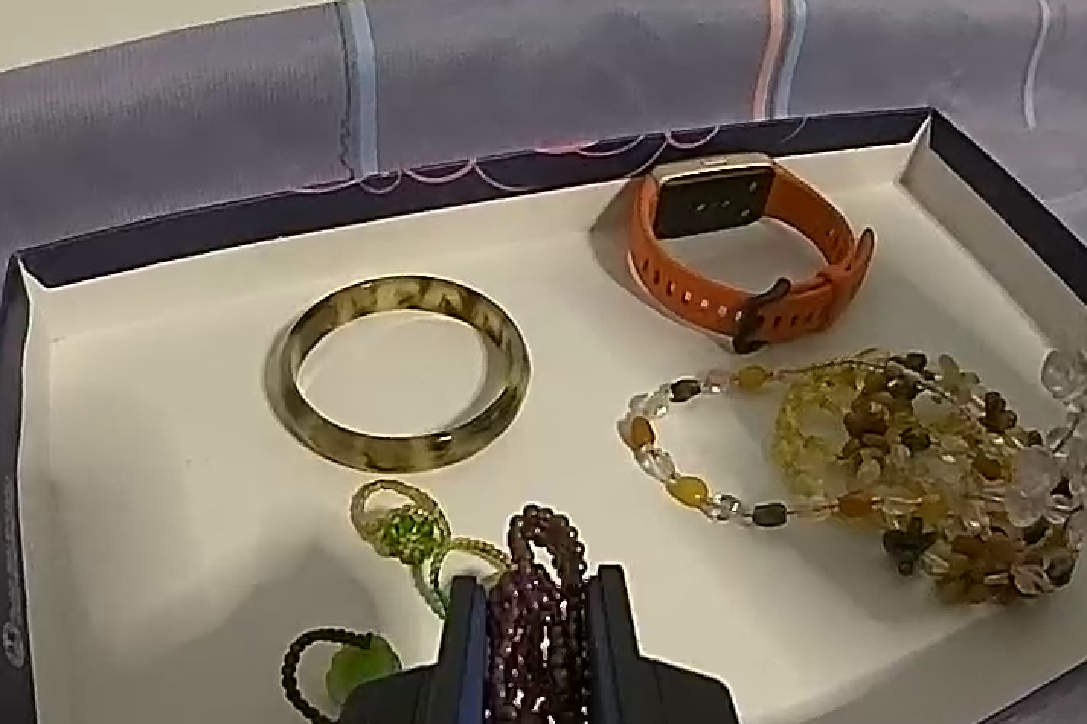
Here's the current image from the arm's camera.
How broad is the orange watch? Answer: roughly 6.9 centimeters
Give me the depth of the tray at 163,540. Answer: Maybe 19.6 centimeters.
